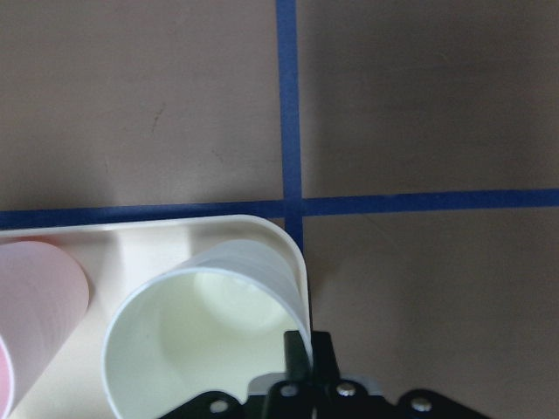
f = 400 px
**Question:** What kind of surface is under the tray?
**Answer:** A flat brownish-grey surface with blue tape lines.

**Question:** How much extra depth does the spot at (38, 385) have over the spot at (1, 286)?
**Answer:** About 3.2 inches

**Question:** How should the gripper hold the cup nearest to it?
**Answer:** Gently by the rim, without squeezing hard.

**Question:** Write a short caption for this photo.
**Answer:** Two pale plastic cups lie on their sides in a white tray, with a robot gripper close by.

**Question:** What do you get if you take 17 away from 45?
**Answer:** Taking 17 away from 45 leaves 28.

